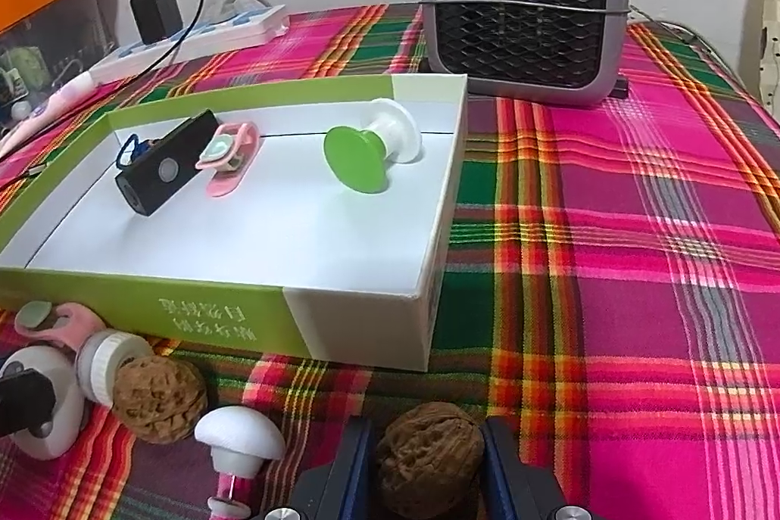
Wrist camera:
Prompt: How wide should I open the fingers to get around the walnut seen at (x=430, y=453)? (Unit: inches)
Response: 0.9 in

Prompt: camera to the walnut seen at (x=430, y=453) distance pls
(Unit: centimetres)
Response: 10.1 cm

